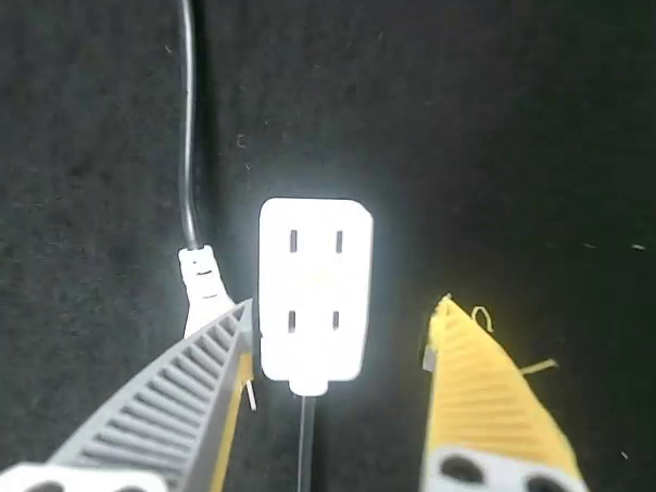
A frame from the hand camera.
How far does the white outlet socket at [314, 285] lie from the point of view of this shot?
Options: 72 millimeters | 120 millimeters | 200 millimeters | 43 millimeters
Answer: 120 millimeters
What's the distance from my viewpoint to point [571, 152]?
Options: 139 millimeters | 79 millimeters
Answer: 139 millimeters
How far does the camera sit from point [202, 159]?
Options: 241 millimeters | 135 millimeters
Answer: 135 millimeters
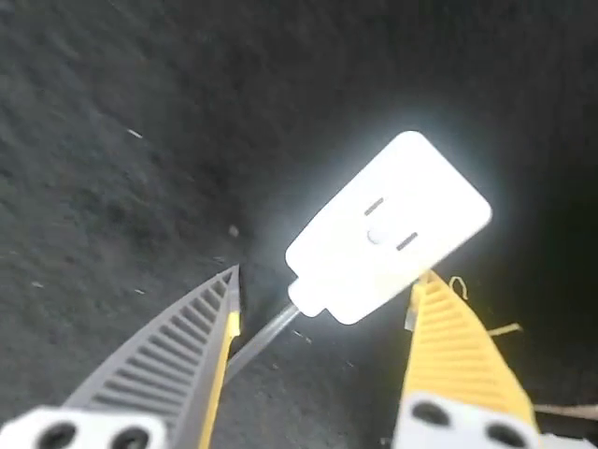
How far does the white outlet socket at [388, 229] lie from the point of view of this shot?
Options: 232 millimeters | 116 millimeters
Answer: 116 millimeters
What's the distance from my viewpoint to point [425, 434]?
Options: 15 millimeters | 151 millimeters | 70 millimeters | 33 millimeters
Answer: 70 millimeters
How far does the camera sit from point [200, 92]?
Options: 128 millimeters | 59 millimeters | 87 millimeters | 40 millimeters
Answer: 128 millimeters
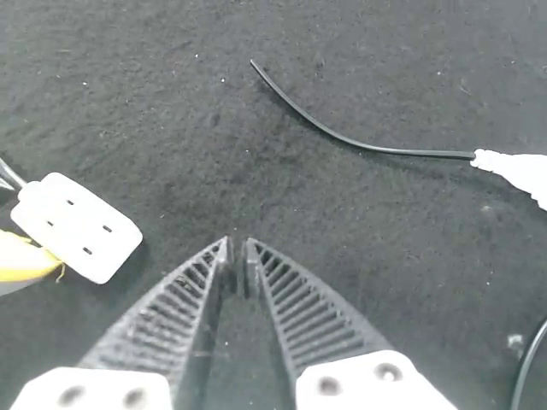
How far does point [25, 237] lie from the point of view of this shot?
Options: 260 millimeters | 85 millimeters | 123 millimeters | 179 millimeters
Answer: 179 millimeters
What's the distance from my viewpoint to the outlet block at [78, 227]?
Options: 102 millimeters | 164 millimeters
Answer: 164 millimeters
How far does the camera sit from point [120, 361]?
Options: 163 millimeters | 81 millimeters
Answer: 81 millimeters
